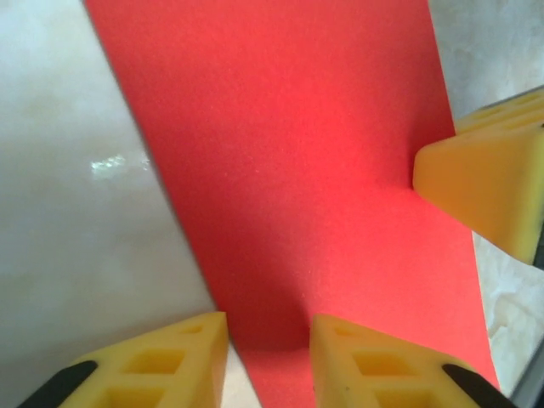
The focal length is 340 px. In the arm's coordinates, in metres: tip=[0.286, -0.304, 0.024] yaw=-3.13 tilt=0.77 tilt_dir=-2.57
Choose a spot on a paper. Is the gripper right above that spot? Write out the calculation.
Paper: at (297, 153)
Where the gripper would land: (256, 321)
Gap right in the picture ~ 0.011 m
Gap up in the picture ~ 0.049 m
Picture right, in the arm's axes = (cos(yaw), sin(yaw)) = (cos(-3.13), sin(-3.13)) = (-1.000, -0.012)
Picture up, in the arm's axes = (-sin(yaw), cos(yaw)) = (0.012, -1.000)
Move = gap right * picture right + gap up * picture up = 0.011 * (-1.000, -0.012) + 0.049 * (0.012, -1.000) = (-0.010, -0.049) m
Goal = tip + move = (0.286, -0.304) + (-0.010, -0.049) = (0.276, -0.353) m
Length of the move = sqrt((-0.010)**2 + (-0.049)**2) = 0.050 m
Lined up (within 0.02 m)? 0.050 >= 0.02, so no
